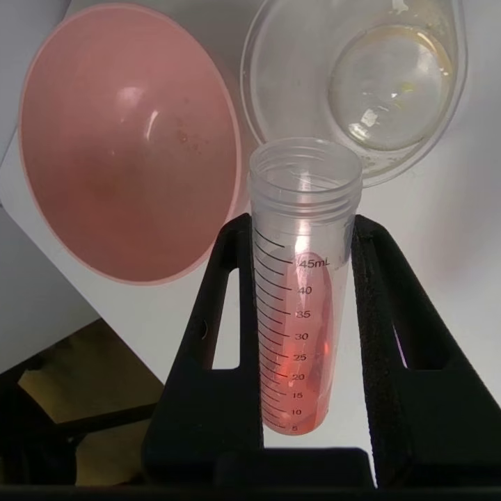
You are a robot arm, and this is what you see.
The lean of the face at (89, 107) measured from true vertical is 24°.
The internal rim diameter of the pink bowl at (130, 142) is 139 millimeters.
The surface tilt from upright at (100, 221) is 19°.
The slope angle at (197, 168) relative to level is 4°.
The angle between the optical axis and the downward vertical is 30°.
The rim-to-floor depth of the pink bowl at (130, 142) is 69 millimeters.
